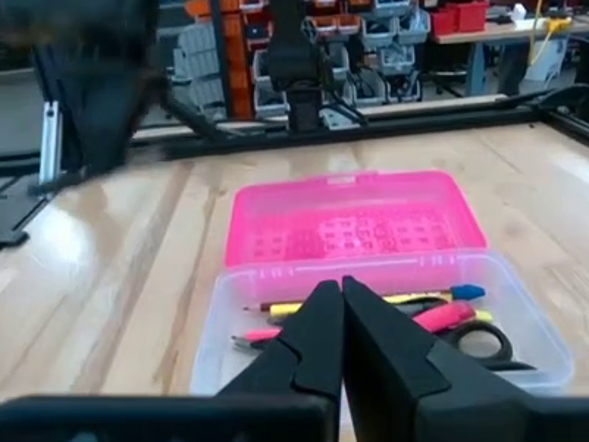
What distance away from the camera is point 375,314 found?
0.279 ft

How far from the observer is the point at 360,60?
216.7 cm

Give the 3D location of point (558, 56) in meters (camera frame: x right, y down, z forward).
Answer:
(1.299, -0.809, 2.324)

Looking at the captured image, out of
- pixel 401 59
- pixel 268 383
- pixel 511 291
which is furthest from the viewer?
pixel 401 59

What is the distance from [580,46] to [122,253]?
2.89m

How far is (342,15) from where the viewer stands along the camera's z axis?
6.860ft

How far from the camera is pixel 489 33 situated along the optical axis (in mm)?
2091

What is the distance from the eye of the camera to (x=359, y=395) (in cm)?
8.5

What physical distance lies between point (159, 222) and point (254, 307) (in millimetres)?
219

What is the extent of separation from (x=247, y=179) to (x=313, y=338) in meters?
0.56

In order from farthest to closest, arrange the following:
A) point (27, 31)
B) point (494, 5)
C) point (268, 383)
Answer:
1. point (494, 5)
2. point (27, 31)
3. point (268, 383)

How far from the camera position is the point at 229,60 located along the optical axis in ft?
7.88

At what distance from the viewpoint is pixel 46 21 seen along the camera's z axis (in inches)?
9.35

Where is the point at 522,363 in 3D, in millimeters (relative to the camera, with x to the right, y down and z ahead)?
(131, 82, 275)

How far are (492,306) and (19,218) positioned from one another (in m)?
0.54

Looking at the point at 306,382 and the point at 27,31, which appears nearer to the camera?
the point at 306,382

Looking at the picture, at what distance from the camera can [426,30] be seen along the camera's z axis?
2.06 metres

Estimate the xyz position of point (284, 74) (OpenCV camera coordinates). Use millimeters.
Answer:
(-15, -206, 666)

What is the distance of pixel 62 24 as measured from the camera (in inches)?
9.42

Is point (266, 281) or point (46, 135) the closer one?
point (266, 281)

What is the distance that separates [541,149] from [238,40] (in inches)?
77.98

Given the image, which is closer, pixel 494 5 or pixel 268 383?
pixel 268 383

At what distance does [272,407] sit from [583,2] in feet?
9.60
